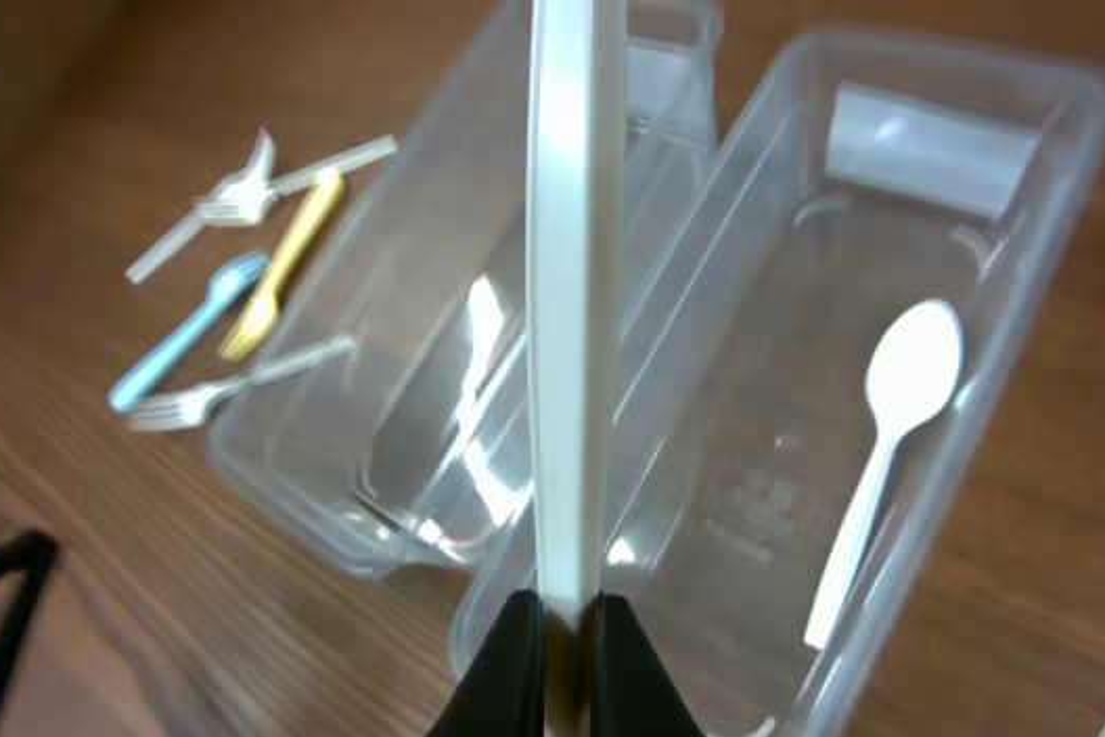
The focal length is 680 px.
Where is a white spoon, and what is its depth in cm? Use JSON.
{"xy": [919, 352], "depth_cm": 31.9}
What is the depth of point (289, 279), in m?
0.491
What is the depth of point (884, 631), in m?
0.296
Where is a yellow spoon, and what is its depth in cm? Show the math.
Location: (250, 331)
Edge pixels: (234, 359), (338, 175)
Size in pixels = sqrt((338 - 234)^2 + (359 - 175)^2) = 211 px
Physical size: about 15.5 cm
Depth = focal length * physical size / size in pixels = 680 * 15.5 / 211 = 50.0 cm
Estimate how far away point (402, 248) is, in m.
0.469
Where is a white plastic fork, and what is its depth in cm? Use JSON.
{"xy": [176, 411], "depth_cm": 47.8}
